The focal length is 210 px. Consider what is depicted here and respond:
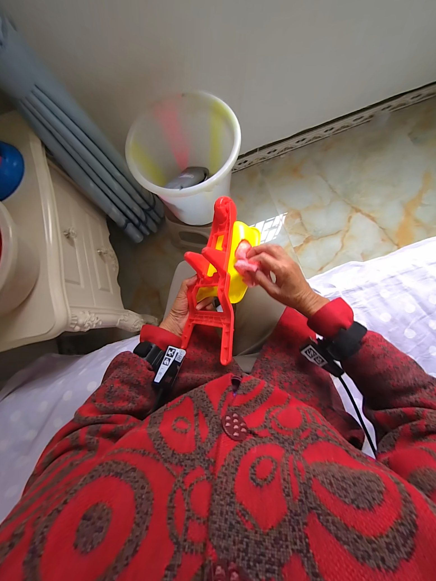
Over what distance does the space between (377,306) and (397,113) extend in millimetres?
1219

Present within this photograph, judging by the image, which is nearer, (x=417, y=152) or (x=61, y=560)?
(x=61, y=560)

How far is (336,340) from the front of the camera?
300 millimetres

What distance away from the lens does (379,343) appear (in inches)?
11.07

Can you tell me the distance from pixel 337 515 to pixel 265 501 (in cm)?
4.7

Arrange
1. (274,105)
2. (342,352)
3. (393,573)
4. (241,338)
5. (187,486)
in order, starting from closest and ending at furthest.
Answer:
1. (393,573)
2. (187,486)
3. (342,352)
4. (241,338)
5. (274,105)

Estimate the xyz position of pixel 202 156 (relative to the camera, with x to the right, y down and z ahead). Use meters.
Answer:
(-0.056, -0.504, 0.778)

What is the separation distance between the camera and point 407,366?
0.265 meters

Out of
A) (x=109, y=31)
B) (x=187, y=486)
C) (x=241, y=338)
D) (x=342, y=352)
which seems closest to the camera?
(x=187, y=486)

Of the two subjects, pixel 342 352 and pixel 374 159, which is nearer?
pixel 342 352

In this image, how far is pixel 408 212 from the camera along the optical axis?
0.997 m

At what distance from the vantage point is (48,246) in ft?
1.508

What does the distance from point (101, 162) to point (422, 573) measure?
2.905ft

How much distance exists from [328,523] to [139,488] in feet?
0.466

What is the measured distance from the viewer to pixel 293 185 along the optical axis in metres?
1.077

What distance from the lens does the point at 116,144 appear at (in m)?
0.715

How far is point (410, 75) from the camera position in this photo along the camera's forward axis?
95.2 centimetres

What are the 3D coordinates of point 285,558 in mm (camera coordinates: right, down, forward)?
(41, 163, 126)

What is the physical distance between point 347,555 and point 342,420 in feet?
0.813

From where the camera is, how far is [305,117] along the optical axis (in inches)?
38.49

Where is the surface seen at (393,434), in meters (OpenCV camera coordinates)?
(0.203, 0.166, 0.239)

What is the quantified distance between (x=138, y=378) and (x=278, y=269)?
283mm

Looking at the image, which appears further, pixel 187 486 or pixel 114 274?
pixel 114 274
